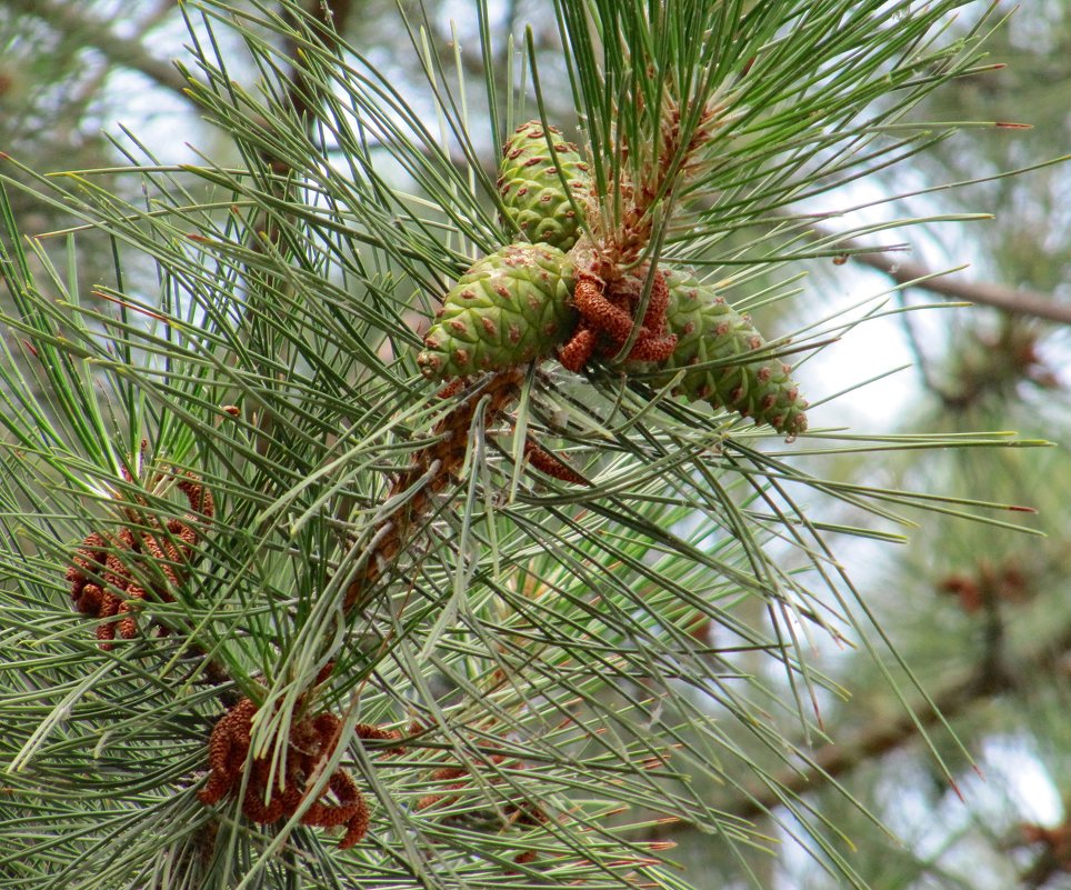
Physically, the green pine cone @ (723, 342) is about 3.1 in in length.
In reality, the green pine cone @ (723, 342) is 1.4 in wide.
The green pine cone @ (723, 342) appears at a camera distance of 27.0 in.
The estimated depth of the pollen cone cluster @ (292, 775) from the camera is 27.6 in.
